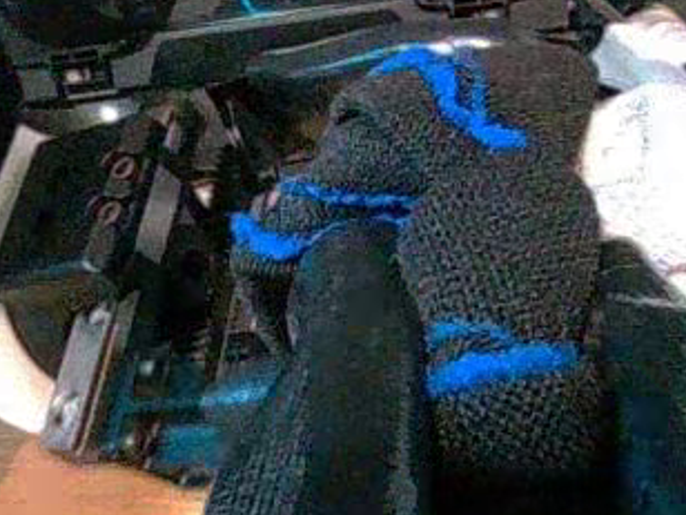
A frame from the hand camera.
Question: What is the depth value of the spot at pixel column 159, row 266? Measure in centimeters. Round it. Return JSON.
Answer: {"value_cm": 16}

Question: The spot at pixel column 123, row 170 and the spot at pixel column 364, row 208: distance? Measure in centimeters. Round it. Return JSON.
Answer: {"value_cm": 8}

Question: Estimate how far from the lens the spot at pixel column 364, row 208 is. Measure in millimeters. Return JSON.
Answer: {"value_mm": 92}

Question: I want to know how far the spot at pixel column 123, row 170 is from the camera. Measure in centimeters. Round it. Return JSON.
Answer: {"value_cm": 16}

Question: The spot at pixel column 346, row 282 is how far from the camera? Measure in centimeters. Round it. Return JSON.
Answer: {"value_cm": 8}

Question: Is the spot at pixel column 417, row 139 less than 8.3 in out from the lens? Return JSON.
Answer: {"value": true}

